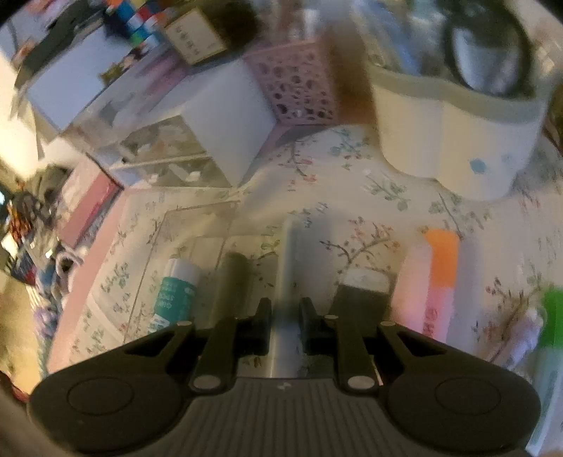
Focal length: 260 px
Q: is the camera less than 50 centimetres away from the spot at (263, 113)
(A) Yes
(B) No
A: (A)
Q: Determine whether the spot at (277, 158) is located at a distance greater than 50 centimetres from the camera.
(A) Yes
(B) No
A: (B)
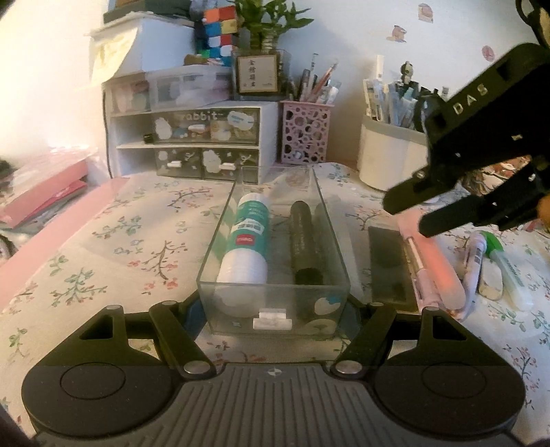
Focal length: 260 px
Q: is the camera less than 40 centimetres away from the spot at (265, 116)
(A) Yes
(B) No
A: (A)
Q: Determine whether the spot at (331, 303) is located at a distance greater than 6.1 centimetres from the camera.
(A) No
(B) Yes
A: (B)
